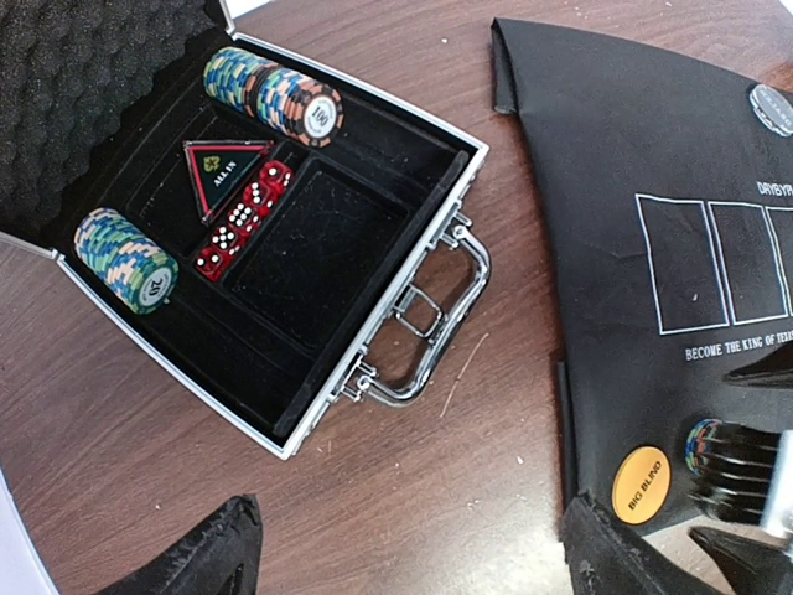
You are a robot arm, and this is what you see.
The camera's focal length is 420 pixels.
What left-right and up-down translation of the end effector aligns it with the triangular marker, leaving depth alone?
5.0 inches left, 2.8 inches up.
how far in front of the tool tip is the case, along the approach
5.2 inches.
By how much should the gripper move forward to bring its tips level with the triangular marker?
7.7 inches.
Side of the case with respect to the end effector: left or right?
Left.
